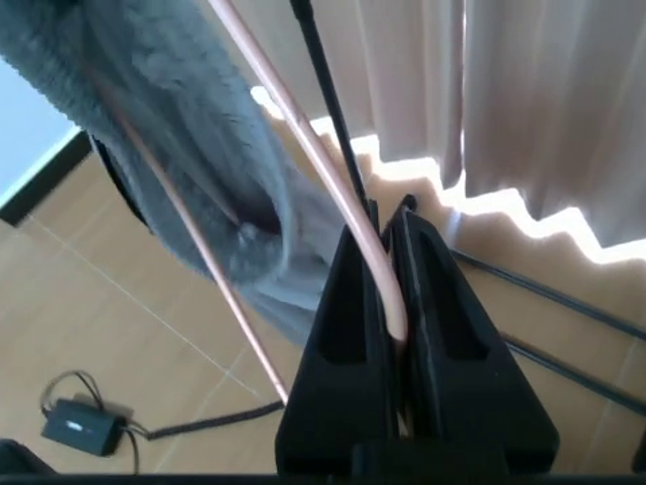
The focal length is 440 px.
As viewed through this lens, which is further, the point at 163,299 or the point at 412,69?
the point at 163,299

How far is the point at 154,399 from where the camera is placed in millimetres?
1156

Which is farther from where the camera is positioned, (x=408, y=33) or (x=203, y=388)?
(x=203, y=388)

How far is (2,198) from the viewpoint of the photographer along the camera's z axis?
159.9 cm

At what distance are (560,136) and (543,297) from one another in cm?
38.3

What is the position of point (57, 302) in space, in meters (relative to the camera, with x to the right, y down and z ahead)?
(-0.804, 0.182, 1.383)

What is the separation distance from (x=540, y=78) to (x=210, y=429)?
3.451 ft

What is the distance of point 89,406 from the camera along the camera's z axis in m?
1.20

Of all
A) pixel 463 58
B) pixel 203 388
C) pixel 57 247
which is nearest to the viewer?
pixel 463 58

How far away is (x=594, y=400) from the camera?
2.866ft

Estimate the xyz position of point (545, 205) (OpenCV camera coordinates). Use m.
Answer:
(0.548, -0.091, 1.032)

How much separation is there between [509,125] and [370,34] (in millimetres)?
344

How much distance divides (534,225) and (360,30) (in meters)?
0.64

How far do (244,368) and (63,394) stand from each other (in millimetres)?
532

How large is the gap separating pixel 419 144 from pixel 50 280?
3.950 feet

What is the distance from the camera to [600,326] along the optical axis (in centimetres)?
93.2

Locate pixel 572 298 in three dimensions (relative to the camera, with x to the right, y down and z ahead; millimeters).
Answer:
(582, 130, 971)

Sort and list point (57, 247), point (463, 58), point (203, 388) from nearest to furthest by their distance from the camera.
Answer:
point (463, 58) < point (203, 388) < point (57, 247)

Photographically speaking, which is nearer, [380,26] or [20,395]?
[380,26]

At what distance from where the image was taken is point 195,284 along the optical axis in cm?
127.4

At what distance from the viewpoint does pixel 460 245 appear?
3.656 feet

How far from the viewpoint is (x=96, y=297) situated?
4.429ft

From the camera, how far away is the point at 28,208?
1.61 m
